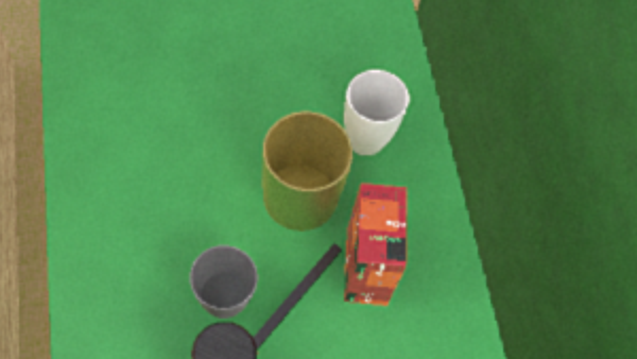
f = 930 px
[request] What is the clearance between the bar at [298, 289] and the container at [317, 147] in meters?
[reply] Approx. 0.03 metres
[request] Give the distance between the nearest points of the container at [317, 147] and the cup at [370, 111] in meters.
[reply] Approx. 0.03 metres
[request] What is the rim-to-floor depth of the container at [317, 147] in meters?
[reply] Approx. 0.13 metres
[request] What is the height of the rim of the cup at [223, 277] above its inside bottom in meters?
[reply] Approx. 0.06 metres
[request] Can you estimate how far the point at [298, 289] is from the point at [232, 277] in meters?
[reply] Approx. 0.09 metres
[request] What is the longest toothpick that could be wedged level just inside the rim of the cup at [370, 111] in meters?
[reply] Approx. 0.07 metres
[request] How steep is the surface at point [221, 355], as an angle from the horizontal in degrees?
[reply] Approx. 0 deg
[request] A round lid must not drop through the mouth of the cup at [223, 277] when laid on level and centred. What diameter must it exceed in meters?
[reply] Approx. 0.08 metres
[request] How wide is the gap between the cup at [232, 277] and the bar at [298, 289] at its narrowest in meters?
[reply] Approx. 0.03 metres
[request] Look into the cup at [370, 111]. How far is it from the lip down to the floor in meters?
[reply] Approx. 0.11 metres
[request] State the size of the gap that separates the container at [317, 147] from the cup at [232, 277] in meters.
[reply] Approx. 0.08 metres
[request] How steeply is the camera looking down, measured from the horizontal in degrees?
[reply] Approx. 64 deg
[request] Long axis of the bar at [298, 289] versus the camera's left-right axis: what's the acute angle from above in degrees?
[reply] Approx. 52 deg
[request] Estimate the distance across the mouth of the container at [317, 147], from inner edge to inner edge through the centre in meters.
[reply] Approx. 0.10 metres
